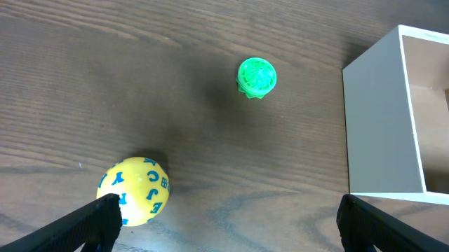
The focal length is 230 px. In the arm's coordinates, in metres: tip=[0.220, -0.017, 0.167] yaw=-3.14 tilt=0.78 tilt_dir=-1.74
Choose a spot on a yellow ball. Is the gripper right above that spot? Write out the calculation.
Yellow ball: at (135, 179)
Where the gripper would land: (198, 201)
Gap right in the picture ≈ -0.061 m
Gap up in the picture ≈ 0.018 m
Picture right, in the arm's axes = (cos(yaw), sin(yaw)) = (cos(-3.14), sin(-3.14)) = (-1.000, -0.002)
Picture up, in the arm's axes = (-sin(yaw), cos(yaw)) = (0.002, -1.000)
Move = gap right × picture right + gap up × picture up = -0.061 × (-1.000, -0.002) + 0.018 × (0.002, -1.000) = (0.061, -0.018) m
Target = tip + move = (0.220, -0.017) + (0.061, -0.018) = (0.281, -0.035) m
Distance to move = √(0.061² + (-0.018)²) = 0.064 m
Lined up (within 0.02 m)? 0.064 ≥ 0.02, so no
